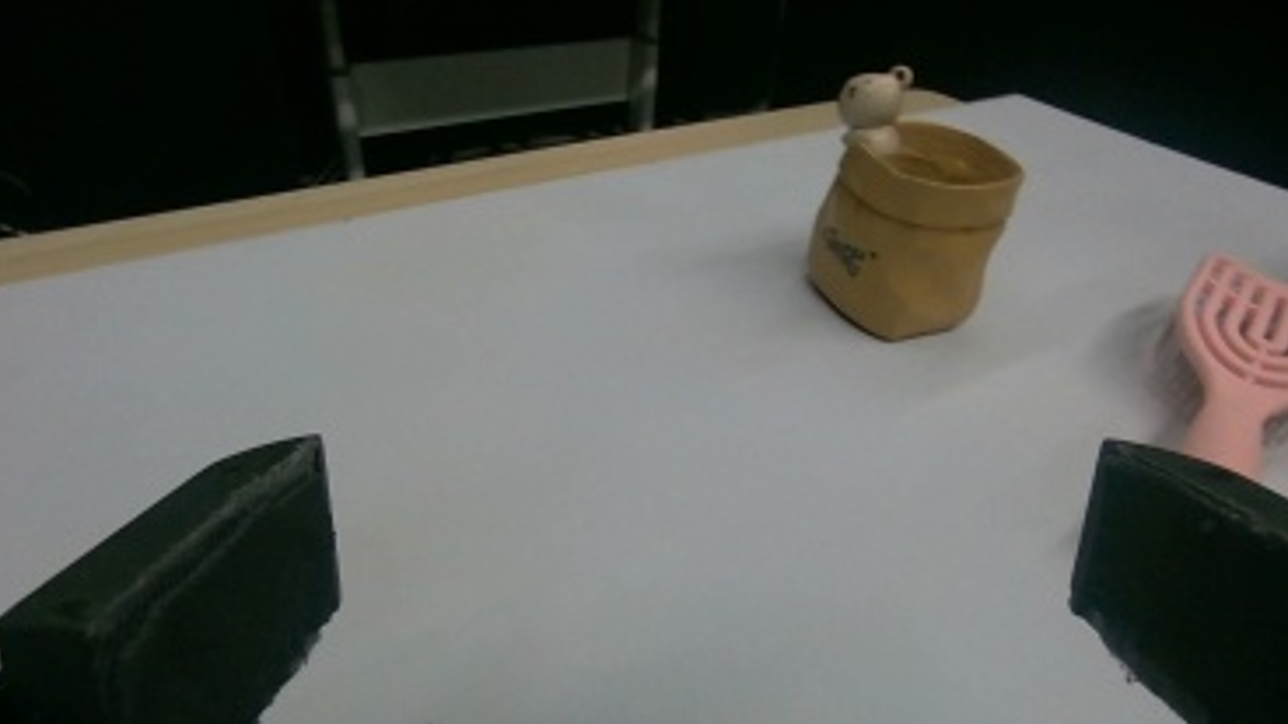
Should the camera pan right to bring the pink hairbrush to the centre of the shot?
yes

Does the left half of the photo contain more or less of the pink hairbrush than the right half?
less

